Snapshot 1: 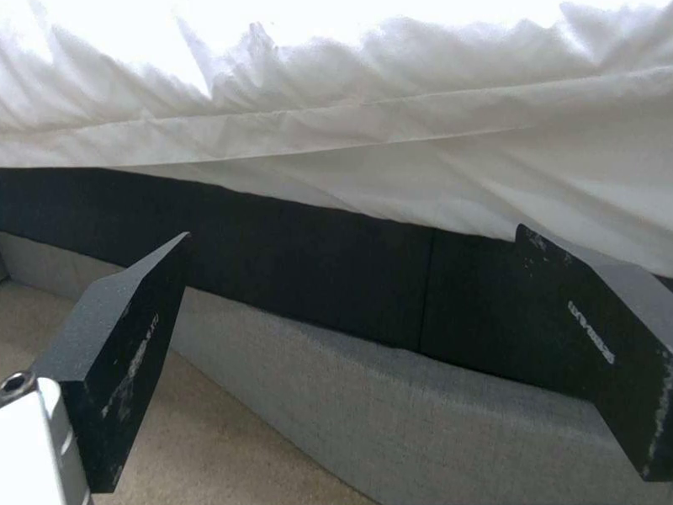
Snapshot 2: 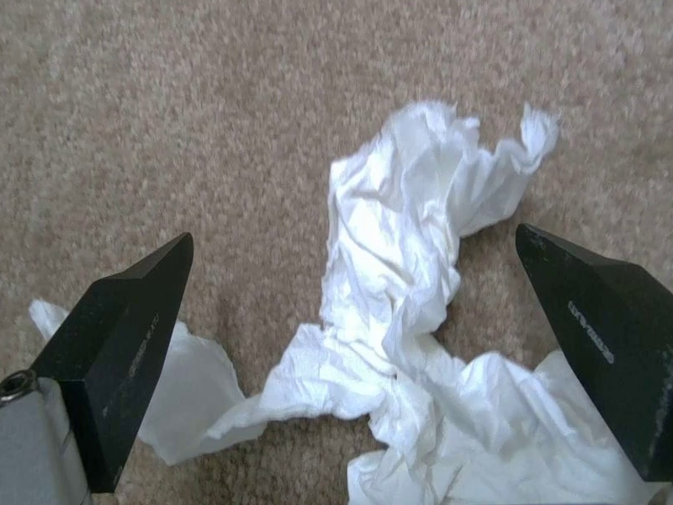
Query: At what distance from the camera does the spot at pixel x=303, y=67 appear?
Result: ~17.0 centimetres
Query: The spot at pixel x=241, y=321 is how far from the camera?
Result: ~15.3 centimetres
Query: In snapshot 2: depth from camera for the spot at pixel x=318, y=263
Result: ~15.5 centimetres
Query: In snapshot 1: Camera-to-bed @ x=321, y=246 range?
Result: ~49.3 centimetres
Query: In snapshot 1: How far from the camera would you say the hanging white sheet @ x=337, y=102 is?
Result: ~36.0 centimetres
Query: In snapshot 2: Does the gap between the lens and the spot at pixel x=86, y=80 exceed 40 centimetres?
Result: No
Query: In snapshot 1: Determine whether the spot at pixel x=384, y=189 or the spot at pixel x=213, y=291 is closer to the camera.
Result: The spot at pixel x=384, y=189
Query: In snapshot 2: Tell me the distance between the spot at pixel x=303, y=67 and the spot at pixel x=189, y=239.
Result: ~7.7 centimetres
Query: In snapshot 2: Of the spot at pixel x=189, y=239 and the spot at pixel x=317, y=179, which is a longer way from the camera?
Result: The spot at pixel x=317, y=179
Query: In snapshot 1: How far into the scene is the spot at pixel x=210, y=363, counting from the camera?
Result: ~67.5 centimetres
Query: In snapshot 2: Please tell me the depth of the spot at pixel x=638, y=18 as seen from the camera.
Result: ~16.3 centimetres
